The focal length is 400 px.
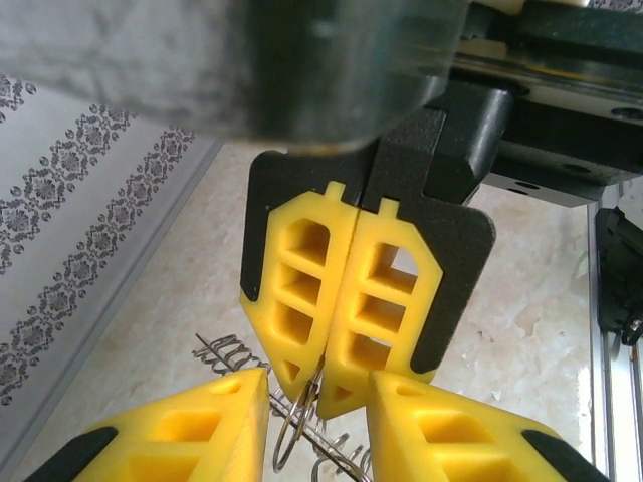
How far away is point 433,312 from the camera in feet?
0.27

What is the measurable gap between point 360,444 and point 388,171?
0.48 m

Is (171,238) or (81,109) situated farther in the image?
(171,238)

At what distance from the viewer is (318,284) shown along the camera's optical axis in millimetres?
101

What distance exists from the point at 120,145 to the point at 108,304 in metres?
0.28

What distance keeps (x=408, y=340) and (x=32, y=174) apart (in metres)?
0.65

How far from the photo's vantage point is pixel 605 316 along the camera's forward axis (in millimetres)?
502

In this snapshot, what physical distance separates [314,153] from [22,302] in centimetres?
66.2

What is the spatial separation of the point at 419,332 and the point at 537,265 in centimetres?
57.0

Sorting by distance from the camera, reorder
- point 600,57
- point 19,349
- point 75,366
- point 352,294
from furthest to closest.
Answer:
point 75,366 > point 19,349 > point 352,294 > point 600,57

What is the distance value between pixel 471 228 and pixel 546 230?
2.029 feet

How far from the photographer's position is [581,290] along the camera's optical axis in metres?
0.54

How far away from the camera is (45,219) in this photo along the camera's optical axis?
588mm

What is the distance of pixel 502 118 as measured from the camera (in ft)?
0.23

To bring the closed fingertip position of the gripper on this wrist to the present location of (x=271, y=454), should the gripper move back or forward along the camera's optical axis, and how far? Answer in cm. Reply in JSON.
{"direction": "forward", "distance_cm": 40.5}

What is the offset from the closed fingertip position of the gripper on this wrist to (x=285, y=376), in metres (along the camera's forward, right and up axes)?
(0.013, -0.009, -0.001)

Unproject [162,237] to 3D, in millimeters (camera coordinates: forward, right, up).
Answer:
(761, -294, 13)

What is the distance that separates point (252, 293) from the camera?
10.1cm

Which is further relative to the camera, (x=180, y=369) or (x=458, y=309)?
(x=180, y=369)

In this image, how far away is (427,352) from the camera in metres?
0.09

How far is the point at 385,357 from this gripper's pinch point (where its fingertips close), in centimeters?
1.8

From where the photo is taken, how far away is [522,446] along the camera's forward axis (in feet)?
0.20

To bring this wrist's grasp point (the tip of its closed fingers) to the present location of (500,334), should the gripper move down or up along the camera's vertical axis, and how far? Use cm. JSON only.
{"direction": "down", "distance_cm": 8.7}

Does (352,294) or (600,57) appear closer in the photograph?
(600,57)

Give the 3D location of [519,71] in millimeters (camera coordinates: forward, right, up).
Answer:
(71, 37, 31)

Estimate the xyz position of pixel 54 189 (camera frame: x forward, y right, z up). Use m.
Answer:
(0.594, -0.395, 0.084)

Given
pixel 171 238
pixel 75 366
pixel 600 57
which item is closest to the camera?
pixel 600 57
